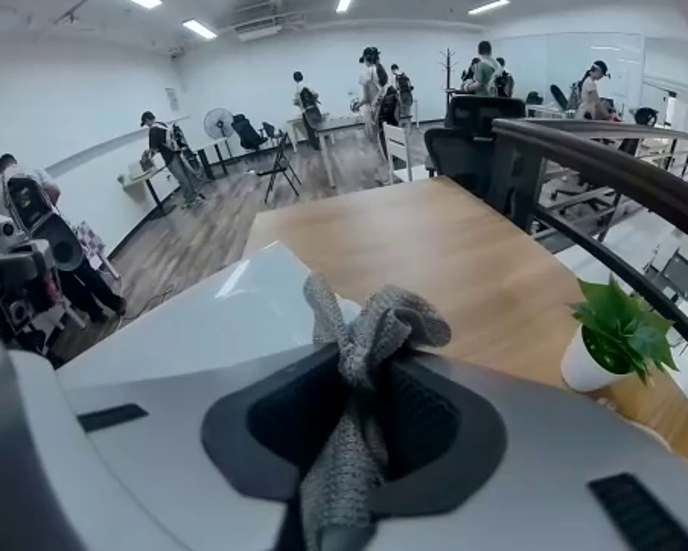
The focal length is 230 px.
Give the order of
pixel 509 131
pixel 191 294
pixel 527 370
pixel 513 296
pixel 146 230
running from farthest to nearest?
pixel 146 230 > pixel 509 131 > pixel 513 296 > pixel 527 370 > pixel 191 294

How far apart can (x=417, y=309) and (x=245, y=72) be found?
6.337 metres

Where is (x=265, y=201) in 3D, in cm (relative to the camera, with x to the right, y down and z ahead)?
(-107.4, -97.0, 294.2)

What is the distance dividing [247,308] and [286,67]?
6.076m

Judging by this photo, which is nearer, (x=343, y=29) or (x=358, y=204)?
(x=358, y=204)

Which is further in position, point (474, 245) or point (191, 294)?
point (474, 245)

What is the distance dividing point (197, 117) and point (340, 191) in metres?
4.669

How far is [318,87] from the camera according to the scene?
4.207 m

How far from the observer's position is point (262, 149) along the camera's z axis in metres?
4.901

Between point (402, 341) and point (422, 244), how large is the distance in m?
0.532

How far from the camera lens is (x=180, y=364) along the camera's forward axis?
145mm

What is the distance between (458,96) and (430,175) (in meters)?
0.694

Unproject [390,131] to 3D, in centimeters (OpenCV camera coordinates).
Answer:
(34.1, -107.1, 148.9)

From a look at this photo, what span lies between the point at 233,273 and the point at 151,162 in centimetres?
487.4

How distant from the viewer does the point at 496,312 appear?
1.312 ft

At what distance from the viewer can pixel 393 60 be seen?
3843 mm

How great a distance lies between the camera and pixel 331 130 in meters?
2.423

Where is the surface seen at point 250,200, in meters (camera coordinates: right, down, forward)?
(-1.355, -1.039, 3.076)

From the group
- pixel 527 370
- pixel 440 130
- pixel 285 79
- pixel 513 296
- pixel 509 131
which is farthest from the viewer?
pixel 285 79

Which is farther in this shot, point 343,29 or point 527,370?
point 343,29

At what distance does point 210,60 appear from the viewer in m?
3.541

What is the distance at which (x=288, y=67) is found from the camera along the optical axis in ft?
12.745

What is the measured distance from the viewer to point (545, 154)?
0.452 metres
